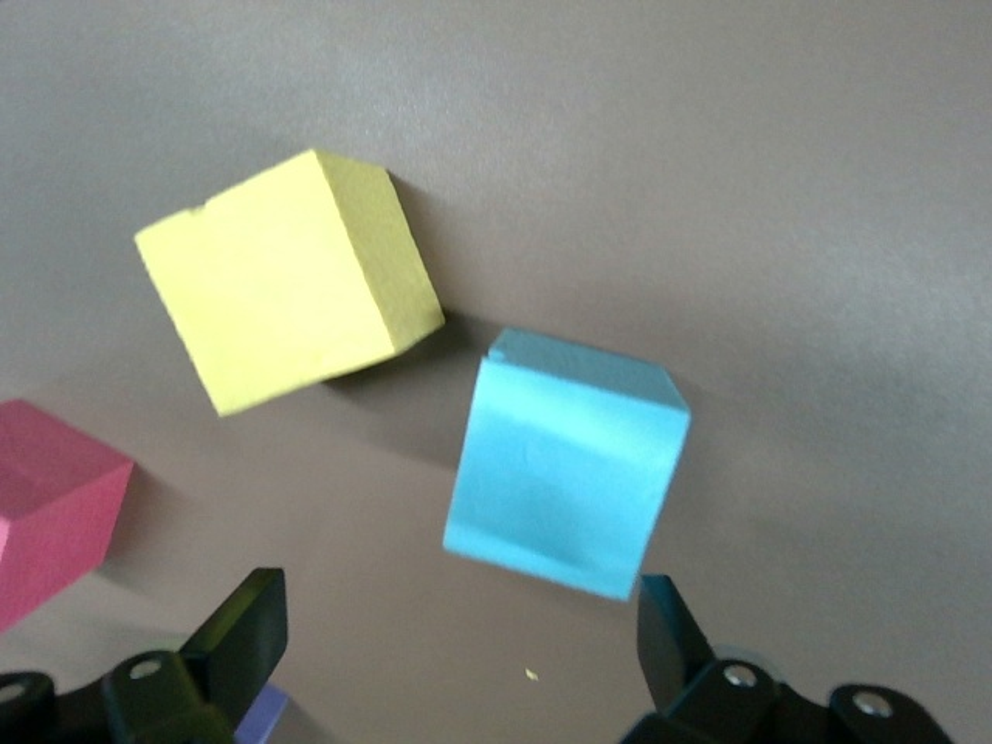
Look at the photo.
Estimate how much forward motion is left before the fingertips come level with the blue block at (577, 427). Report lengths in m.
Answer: 0.008 metres.
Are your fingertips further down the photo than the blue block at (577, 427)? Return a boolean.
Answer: True.
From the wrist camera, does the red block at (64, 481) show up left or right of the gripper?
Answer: Left.
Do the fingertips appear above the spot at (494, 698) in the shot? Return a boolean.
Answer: True.
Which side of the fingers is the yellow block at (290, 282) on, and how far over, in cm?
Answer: Left 4.9 centimetres.
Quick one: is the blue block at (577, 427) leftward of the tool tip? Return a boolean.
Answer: False
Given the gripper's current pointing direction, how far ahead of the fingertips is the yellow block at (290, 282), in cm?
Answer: 1.4 centimetres.
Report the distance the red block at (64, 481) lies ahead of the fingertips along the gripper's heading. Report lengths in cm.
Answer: 7.0 centimetres.
